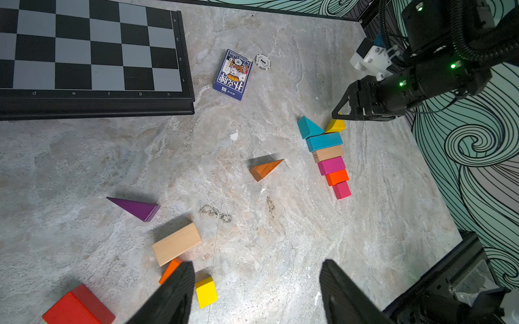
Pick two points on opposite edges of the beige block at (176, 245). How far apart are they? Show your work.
Physical size ≈ 2.8 cm
Endpoints: (171, 234), (181, 253)
Size in the image = √((181 - 171)² + (253 - 234)²) = 21 px
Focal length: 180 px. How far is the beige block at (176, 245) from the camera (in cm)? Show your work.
Distance from the camera = focal length · physical size / size in the image = 180 · 2.8 / 21 = 24.0 cm
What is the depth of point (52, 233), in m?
0.23
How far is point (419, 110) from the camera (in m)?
0.57
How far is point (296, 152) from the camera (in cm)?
38.9
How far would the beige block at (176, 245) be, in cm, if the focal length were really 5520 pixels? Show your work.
Distance from the camera = focal length · physical size / size in the image = 5520 · 2.8 / 21 = 736.0 cm
